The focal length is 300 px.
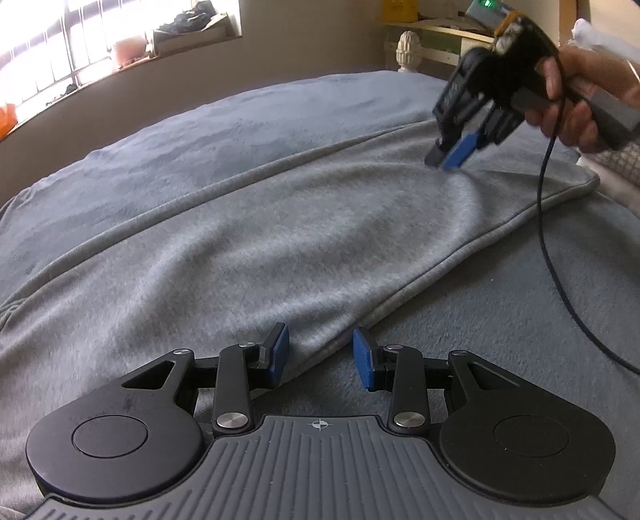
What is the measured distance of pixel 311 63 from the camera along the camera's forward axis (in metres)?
1.169

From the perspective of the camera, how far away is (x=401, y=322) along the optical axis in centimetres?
16.5

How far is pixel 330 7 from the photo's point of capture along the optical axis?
40.19 inches

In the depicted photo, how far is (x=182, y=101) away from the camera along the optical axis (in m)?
1.007

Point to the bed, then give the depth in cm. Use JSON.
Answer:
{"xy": [279, 104], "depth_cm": 46.8}

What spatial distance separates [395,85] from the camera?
0.557 meters

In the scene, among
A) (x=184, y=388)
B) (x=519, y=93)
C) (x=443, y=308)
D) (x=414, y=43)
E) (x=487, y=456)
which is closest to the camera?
(x=487, y=456)

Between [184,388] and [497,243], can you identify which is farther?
[497,243]

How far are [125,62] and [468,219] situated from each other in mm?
1651

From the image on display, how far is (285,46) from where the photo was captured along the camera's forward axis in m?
1.075

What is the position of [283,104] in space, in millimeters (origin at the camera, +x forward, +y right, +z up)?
(467, -67, 274)

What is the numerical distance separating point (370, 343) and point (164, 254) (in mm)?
165

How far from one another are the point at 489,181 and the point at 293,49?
4.069 ft

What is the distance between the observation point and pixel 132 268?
0.196 m

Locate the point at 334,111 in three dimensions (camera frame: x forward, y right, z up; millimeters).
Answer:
(421, 20, 231)

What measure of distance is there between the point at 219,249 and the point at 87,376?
0.418ft

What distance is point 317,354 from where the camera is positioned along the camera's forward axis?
149 millimetres

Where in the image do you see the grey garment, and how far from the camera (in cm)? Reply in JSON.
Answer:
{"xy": [279, 248], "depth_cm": 20.4}

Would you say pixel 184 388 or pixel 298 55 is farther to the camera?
pixel 298 55
